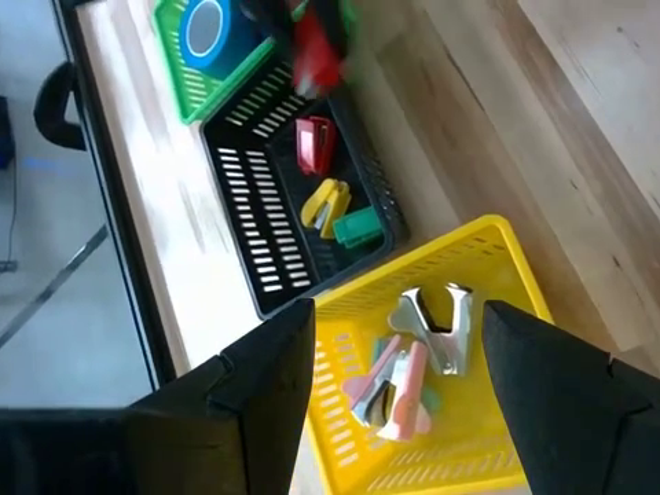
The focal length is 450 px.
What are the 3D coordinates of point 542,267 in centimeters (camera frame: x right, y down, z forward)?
(11.4, 1.1, 23.0)

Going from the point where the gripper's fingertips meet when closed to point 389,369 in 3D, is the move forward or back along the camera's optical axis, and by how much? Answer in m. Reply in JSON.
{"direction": "forward", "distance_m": 0.145}

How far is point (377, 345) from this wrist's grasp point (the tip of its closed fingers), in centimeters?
18.1

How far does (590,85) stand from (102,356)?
2399mm

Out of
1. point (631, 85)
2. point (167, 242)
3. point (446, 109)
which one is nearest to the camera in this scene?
point (631, 85)

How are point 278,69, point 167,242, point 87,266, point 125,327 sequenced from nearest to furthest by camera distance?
point 278,69, point 167,242, point 125,327, point 87,266

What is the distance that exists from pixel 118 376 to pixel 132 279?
6.244 feet

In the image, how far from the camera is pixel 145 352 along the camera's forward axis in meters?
0.444

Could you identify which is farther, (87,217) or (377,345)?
(87,217)

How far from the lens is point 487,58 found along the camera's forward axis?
0.252 meters

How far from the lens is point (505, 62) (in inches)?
9.64

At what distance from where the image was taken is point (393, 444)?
27.6 centimetres

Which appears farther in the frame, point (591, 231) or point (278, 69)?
point (278, 69)

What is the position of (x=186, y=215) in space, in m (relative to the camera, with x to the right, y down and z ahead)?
(-0.135, -0.031, 0.434)

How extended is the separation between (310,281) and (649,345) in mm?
208

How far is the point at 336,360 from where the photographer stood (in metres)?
0.283

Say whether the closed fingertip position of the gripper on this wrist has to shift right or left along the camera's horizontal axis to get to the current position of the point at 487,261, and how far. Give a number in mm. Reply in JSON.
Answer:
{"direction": "right", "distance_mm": 69}

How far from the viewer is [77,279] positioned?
235.8cm

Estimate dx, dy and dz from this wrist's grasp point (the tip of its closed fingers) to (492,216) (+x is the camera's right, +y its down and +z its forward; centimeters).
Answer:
(5.4, -3.4, 8.3)

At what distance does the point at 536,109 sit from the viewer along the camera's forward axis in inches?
9.22

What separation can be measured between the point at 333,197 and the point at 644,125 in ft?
0.586

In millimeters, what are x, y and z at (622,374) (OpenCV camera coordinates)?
(45, 19, 64)

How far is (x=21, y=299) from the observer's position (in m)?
2.780

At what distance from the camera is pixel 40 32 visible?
8.892 feet

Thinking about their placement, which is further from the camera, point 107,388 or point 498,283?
point 107,388

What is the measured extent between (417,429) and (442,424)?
1.27 inches

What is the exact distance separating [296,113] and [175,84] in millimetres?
97
